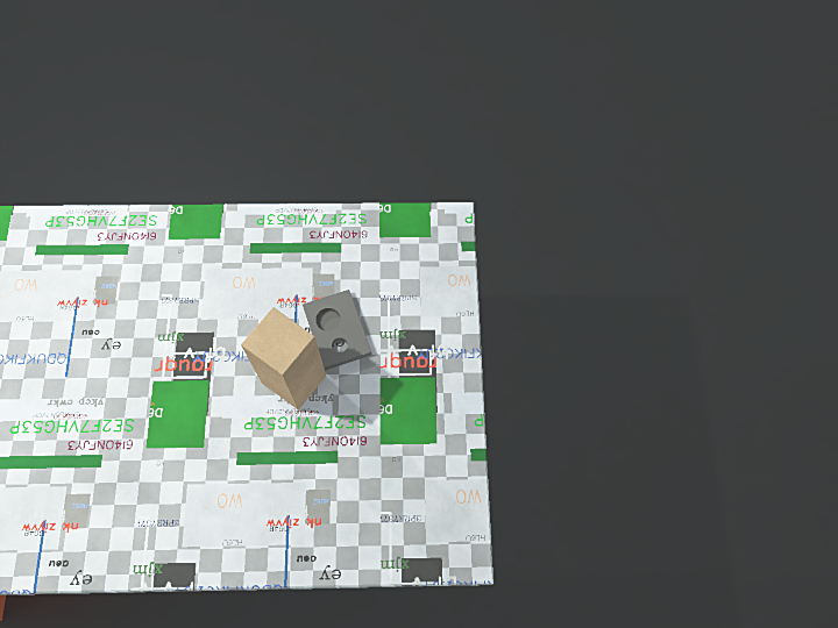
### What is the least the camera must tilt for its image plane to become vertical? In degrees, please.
68

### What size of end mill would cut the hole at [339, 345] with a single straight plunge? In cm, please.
2

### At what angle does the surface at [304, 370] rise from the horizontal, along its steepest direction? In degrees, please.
90

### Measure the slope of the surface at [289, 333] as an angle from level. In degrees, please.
0

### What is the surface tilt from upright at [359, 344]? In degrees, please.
90

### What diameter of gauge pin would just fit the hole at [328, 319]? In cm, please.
3

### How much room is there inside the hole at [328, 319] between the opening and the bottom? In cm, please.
1

